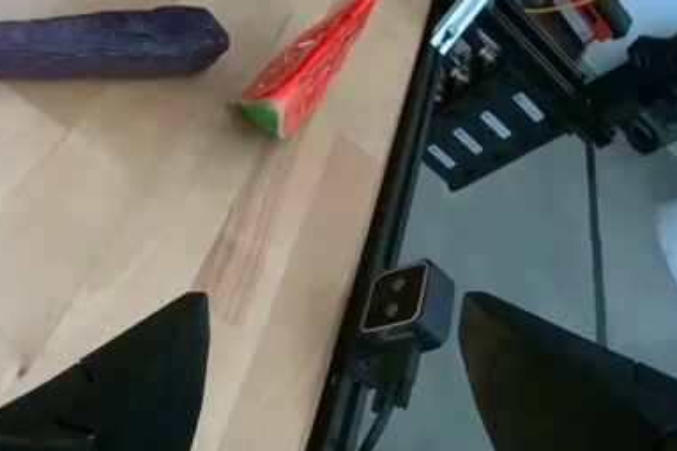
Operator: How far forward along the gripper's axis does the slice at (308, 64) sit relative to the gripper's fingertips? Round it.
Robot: Something like 25 centimeters.
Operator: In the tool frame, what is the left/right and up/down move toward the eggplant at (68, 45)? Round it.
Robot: It's 11 centimeters to the left and 4 centimeters up in the gripper's frame.
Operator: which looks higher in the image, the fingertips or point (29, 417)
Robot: The fingertips are higher in the image.
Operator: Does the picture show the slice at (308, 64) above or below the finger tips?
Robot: In the picture, the slice at (308, 64) is above the finger tips.
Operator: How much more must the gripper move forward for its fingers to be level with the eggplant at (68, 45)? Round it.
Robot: Around 20 centimeters forward.
